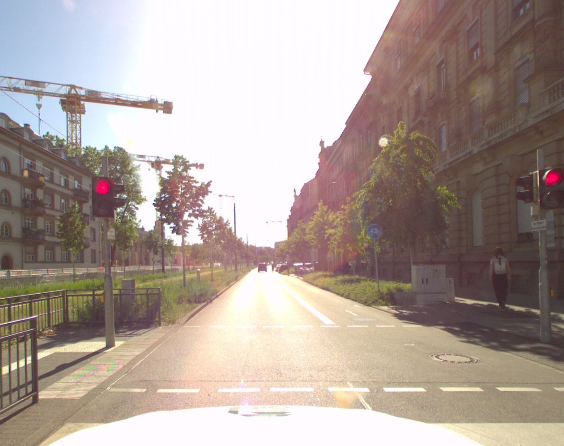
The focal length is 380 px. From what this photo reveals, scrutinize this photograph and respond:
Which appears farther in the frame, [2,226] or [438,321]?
[2,226]

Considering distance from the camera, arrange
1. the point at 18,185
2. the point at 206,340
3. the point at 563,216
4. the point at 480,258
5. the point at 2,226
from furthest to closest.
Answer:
the point at 18,185 → the point at 2,226 → the point at 480,258 → the point at 563,216 → the point at 206,340

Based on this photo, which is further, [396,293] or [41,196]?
[41,196]

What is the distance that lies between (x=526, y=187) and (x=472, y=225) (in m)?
13.0

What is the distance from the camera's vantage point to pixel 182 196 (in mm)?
16247

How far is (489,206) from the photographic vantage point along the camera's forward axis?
59.5 ft

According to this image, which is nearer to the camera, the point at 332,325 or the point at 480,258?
the point at 332,325

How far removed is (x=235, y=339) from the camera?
7.56 m

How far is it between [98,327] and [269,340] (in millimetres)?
4601

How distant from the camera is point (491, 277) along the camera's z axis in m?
12.1

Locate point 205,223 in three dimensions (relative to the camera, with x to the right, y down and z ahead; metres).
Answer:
(-5.35, 0.10, 25.87)

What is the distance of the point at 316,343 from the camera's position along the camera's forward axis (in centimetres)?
724

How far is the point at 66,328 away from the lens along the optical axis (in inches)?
348

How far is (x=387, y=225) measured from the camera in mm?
15362

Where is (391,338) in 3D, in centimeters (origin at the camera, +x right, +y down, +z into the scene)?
(223, 235, 774)

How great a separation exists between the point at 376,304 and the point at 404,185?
205 inches

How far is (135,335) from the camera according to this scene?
25.3ft

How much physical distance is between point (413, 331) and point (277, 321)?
11.2 ft

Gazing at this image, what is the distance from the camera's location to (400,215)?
14970 millimetres

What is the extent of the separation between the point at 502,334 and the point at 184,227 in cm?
1255

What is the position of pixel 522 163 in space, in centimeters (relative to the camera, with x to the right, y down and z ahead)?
(942, -223, 1604)

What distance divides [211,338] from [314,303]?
8120 millimetres

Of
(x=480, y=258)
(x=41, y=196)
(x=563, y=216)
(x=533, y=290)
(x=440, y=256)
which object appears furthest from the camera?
(x=41, y=196)
